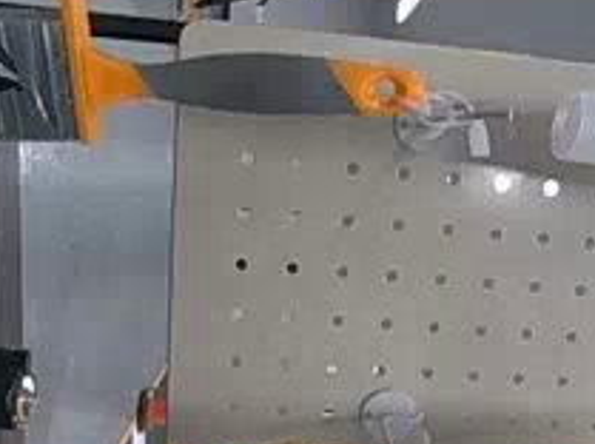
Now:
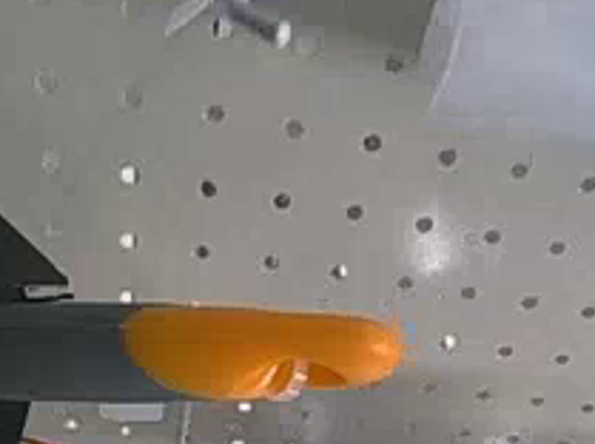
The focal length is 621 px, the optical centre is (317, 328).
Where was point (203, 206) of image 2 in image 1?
[389, 289]
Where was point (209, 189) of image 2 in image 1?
[391, 277]
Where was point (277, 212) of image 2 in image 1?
[438, 287]
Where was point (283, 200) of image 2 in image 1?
[441, 279]
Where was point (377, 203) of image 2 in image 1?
[502, 274]
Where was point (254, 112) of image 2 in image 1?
[422, 221]
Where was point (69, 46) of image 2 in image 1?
[313, 192]
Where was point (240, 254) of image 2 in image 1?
[412, 322]
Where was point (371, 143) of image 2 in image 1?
[495, 234]
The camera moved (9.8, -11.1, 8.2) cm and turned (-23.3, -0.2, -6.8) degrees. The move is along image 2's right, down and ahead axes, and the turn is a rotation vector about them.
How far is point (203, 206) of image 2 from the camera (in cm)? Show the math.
Match in image 1: (389, 289)
Lens distortion: small
Without the rotation = (389, 289) rotated by (23.3, 0.2, 6.8) degrees = (421, 24)
Shift in x = 421 − 203 = 218 px
Pixels from centre = 421 − 317 = 104 px
Depth = (focal length × move right − pixels from centre × move ahead) / shift = (621 × 9.8 − 104 × 8.2) / 218 = (6085.8 − 852.8) / 218 = 5233 / 218 = 24.0 cm
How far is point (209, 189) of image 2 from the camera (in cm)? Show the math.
Match in image 1: (391, 277)
Lens distortion: small
Without the rotation = (391, 277) rotated by (23.3, 0.2, 6.8) degrees = (425, 10)
Shift in x = 425 − 209 = 216 px
Pixels from centre = 425 − 317 = 108 px
Depth = (focal length × move right − pixels from centre × move ahead) / shift = (621 × 9.8 − 108 × 8.2) / 216 = (6085.8 − 885.6) / 216 = 5200.2 / 216 = 24.1 cm
